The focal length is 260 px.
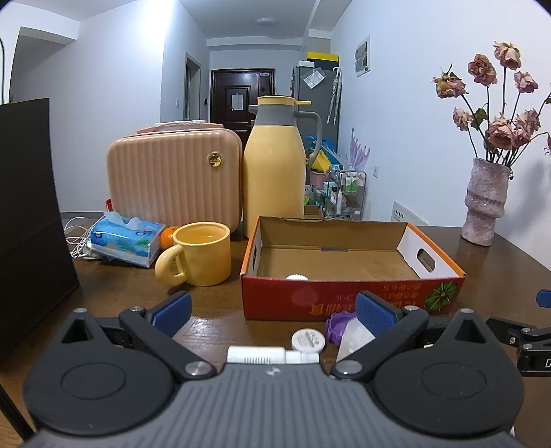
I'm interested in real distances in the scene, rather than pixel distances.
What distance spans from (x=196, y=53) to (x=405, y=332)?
4291 mm

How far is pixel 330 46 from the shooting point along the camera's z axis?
2929mm

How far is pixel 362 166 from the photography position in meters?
2.145

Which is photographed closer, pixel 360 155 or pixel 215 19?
pixel 360 155

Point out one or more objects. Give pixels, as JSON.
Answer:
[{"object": "white cap", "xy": [296, 276]}]

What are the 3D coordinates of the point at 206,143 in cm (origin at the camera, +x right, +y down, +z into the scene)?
(-13.2, -16.7, 46.9)

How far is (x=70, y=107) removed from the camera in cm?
211.9

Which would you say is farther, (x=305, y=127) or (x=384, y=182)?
(x=305, y=127)

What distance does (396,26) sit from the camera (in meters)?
1.180

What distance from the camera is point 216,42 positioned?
11.655 feet

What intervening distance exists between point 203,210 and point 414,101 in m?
1.381

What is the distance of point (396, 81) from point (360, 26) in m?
1.031

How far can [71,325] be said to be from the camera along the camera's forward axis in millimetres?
68

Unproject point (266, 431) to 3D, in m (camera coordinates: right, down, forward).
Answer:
(-0.002, 0.039, 0.039)

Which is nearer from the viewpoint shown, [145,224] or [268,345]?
[268,345]

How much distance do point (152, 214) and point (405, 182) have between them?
4.635 ft

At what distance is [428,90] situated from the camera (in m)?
1.044

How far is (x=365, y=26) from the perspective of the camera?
1.681 m
